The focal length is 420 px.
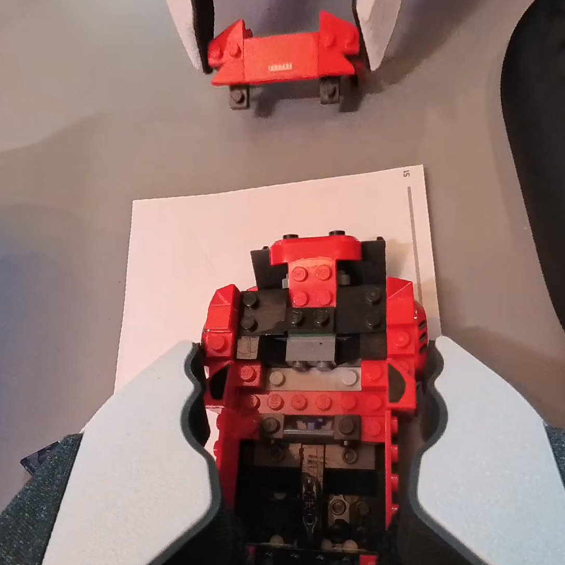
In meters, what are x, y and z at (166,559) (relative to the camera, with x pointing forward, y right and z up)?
(0.059, -0.018, -0.043)

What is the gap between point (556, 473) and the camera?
68 millimetres

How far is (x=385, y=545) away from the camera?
0.103 meters

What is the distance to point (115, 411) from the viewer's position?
9.4 cm

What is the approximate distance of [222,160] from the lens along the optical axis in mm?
212

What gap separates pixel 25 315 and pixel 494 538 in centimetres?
20.5

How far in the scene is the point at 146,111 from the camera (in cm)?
23.9

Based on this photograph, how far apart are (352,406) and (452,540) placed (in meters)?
0.067

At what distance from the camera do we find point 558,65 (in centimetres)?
16.6

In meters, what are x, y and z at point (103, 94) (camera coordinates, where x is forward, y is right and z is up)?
(0.253, -0.091, 0.092)

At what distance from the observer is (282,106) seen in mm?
218

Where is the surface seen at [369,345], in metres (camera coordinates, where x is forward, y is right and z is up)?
(0.126, 0.027, -0.021)

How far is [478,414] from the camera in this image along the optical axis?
0.085 metres

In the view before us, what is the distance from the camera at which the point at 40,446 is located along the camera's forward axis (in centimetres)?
16.5

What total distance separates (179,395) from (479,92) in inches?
7.08
